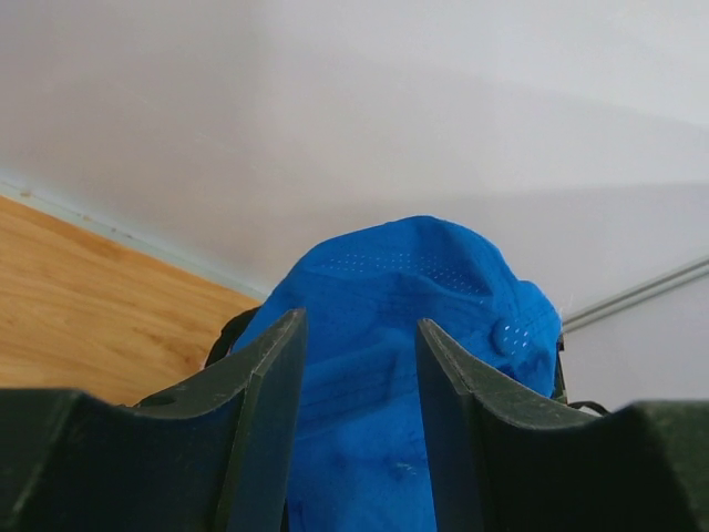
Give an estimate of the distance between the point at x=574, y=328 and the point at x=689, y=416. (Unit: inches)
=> 42.4
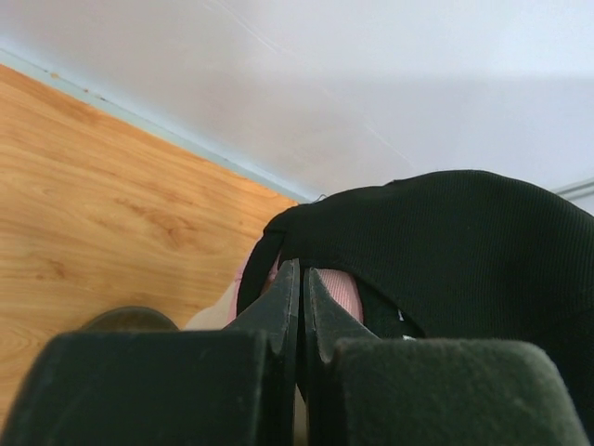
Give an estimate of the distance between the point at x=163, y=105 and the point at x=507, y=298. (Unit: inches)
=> 22.1
